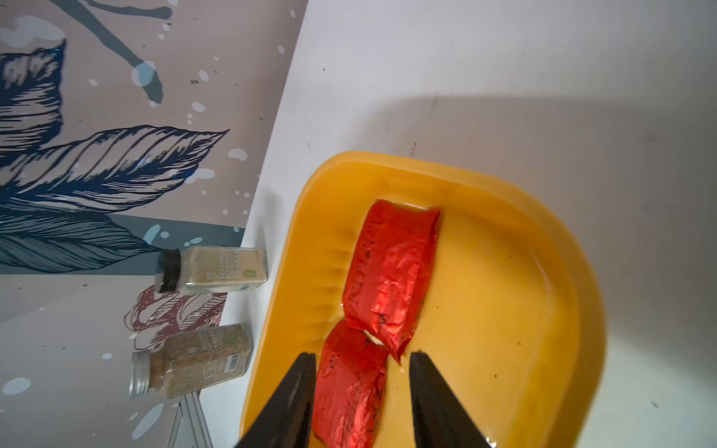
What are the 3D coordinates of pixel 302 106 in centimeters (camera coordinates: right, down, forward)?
(-7.0, -13.2, 30.9)

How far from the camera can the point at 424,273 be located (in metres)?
0.158

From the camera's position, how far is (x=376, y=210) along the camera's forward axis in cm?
18.8

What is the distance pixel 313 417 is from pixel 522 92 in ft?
0.866

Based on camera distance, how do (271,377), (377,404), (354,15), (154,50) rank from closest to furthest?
(377,404) → (271,377) → (354,15) → (154,50)

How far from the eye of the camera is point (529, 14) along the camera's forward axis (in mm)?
150

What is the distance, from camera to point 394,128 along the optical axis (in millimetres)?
209

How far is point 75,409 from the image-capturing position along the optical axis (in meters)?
0.376

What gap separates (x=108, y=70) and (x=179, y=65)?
70mm

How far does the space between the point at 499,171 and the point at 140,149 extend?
404 millimetres

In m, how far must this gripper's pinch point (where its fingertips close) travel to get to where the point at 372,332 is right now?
0.086

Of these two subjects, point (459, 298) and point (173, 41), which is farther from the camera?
point (173, 41)

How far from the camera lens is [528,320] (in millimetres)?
129

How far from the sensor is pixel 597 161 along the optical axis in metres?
0.123

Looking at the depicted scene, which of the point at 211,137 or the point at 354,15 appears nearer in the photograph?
the point at 354,15

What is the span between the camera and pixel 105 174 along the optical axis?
12.08 inches

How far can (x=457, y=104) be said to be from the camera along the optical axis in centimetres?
17.4

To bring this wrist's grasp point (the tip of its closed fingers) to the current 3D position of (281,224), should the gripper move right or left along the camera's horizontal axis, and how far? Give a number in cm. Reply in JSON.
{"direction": "left", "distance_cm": 9.7}

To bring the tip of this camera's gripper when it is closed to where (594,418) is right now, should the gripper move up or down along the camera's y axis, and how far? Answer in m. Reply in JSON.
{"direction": "down", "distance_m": 0.032}

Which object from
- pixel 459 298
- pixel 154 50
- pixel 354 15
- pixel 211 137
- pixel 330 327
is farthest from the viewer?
pixel 211 137

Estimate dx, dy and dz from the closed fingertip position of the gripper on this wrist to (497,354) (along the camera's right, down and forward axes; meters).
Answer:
(0.074, 0.017, 0.041)

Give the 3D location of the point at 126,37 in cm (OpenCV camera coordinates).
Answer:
(-26.0, -19.1, 28.0)

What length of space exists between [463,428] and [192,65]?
0.427m

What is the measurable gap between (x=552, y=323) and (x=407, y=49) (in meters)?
0.206

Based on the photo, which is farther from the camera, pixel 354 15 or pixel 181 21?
pixel 181 21

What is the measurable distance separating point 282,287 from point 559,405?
0.543ft

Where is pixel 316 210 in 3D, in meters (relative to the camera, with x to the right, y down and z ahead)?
(-0.030, -0.007, 0.178)
